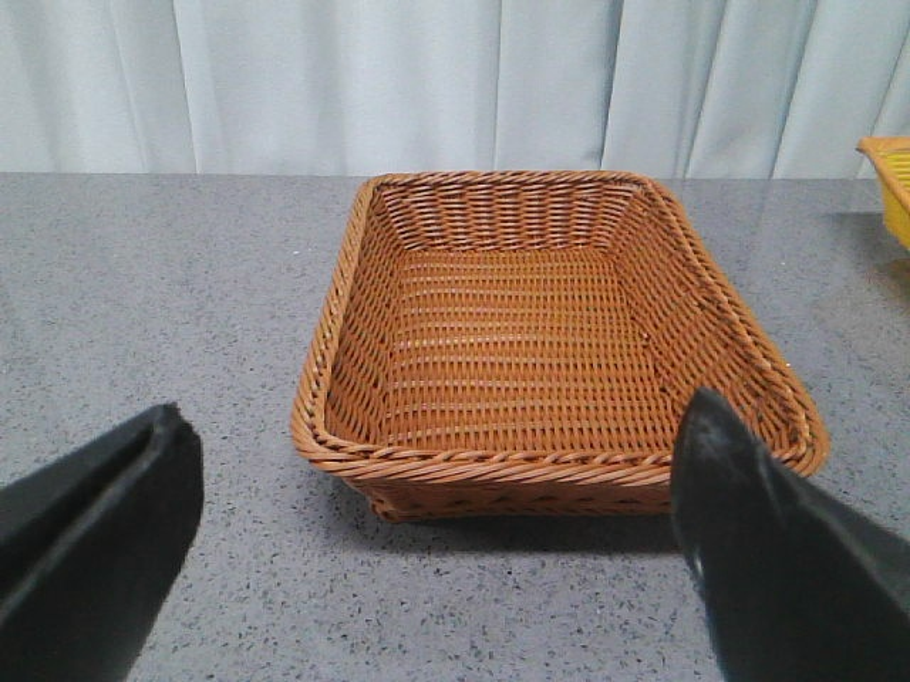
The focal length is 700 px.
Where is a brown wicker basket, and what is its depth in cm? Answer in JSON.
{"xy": [548, 334], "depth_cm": 47.5}
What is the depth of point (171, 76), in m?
0.69
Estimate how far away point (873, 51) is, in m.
0.69
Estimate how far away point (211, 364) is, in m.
0.46
